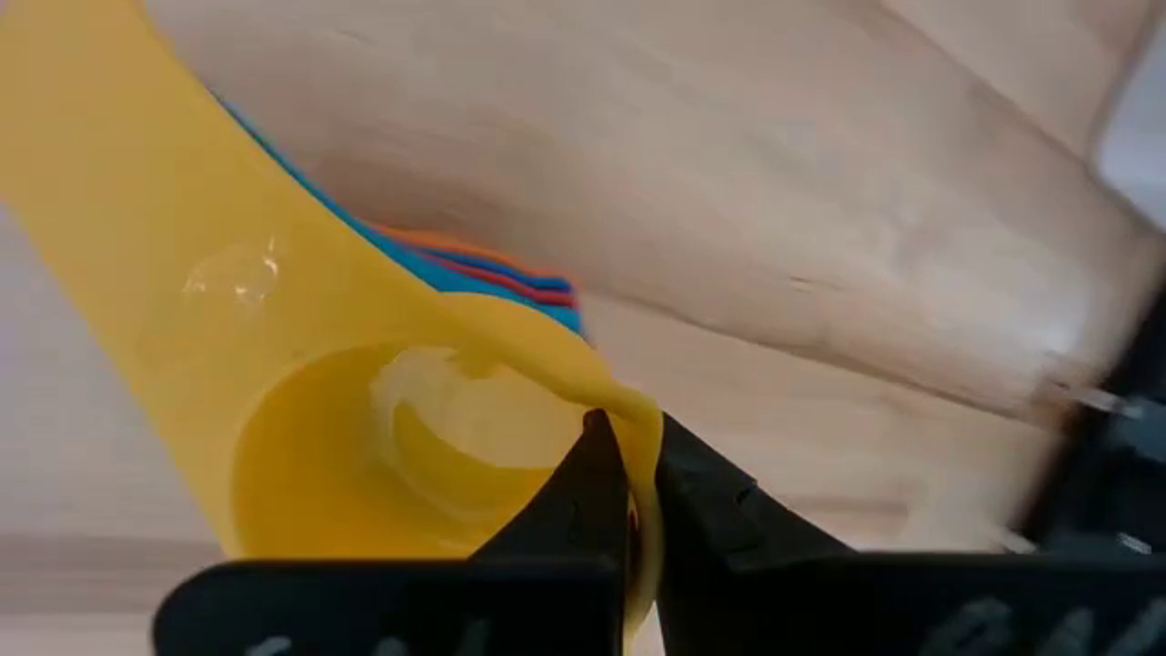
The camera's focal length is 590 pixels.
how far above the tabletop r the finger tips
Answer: The drop is 10.4 cm.
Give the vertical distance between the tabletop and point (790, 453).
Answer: It's 0.0 cm up.
